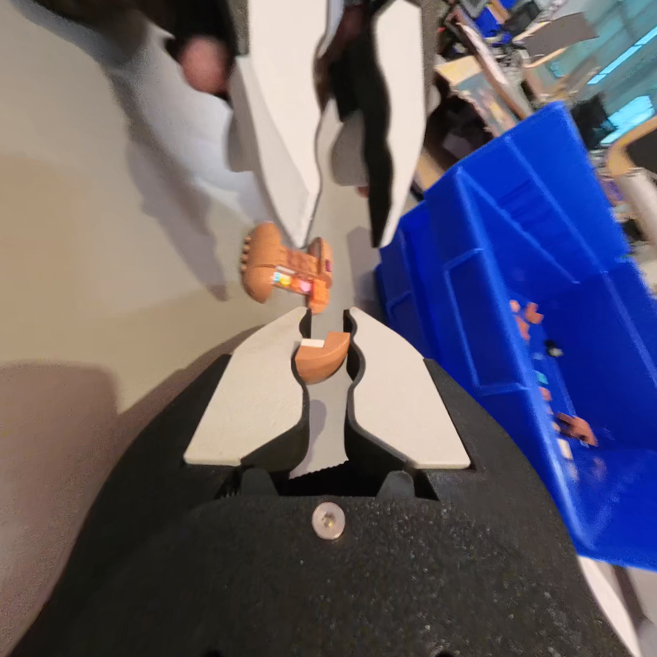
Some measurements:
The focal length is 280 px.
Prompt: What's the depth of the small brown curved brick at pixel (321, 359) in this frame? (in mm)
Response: Approx. 92 mm

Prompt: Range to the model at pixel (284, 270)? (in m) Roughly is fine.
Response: Approx. 0.19 m

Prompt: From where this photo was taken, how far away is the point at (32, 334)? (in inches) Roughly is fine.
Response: Approx. 5 in

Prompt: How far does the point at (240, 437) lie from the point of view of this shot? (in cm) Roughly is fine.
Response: Approx. 7 cm

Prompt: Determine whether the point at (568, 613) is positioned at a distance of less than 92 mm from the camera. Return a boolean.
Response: True

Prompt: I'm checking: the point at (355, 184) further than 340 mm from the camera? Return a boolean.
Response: False

